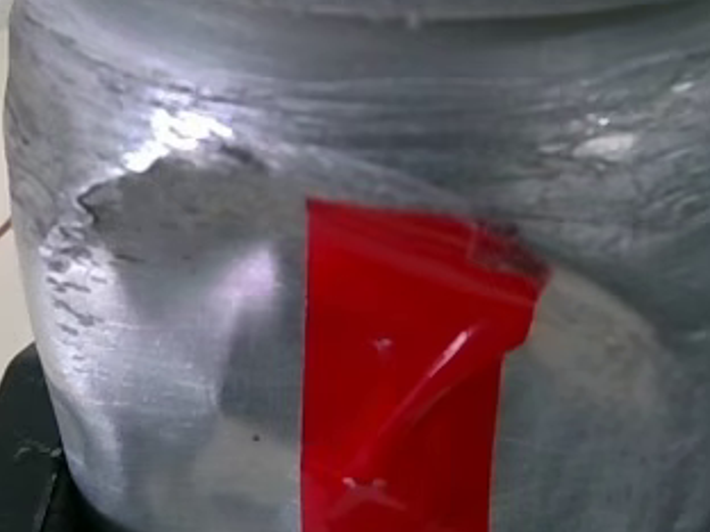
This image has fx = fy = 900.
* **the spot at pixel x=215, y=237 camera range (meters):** 0.05
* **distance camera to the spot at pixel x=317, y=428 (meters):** 0.05
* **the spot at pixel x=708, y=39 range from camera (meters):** 0.06
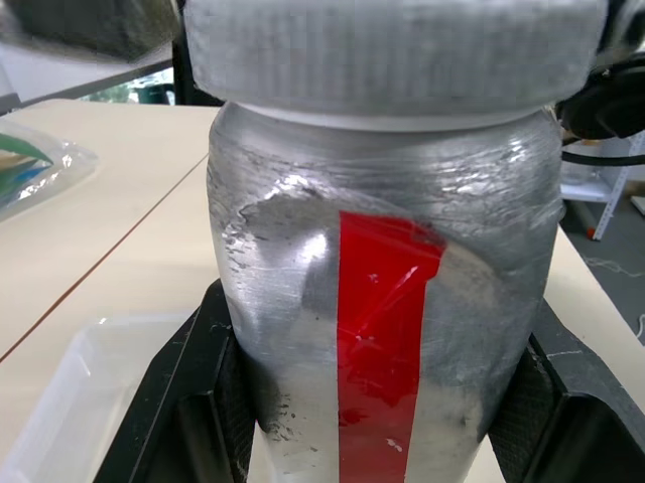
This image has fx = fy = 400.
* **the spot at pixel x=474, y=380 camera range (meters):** 0.06
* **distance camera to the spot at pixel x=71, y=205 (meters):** 0.37
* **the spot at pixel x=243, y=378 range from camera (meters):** 0.07
